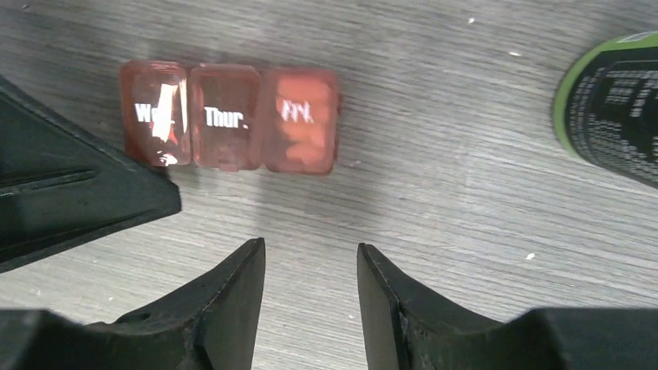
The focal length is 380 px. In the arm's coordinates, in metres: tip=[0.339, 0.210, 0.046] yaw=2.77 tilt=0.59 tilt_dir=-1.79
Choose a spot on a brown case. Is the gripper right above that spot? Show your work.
Brown case: pixel (226, 117)
Going straight down, the gripper lands at: (316, 224)
Error right in the picture ≈ -0.031 m
Error up in the picture ≈ 0.051 m
Picture right, in the arm's axes = (cos(yaw), sin(yaw)) = (cos(2.77), sin(2.77)) = (-0.932, 0.363)
Picture up, in the arm's axes = (-sin(yaw), cos(yaw)) = (-0.363, -0.932)
Move = error right × picture right + error up × picture up = -0.031 × (-0.932, 0.363) + 0.051 × (-0.363, -0.932) = (0.010, -0.059) m
Goal = tip + move = (0.339, 0.210) + (0.010, -0.059) = (0.349, 0.151) m
Distance to move = √(0.010² + (-0.059)²) = 0.060 m
Lined up (within 0.02 m)? 0.060 ≥ 0.02, so no
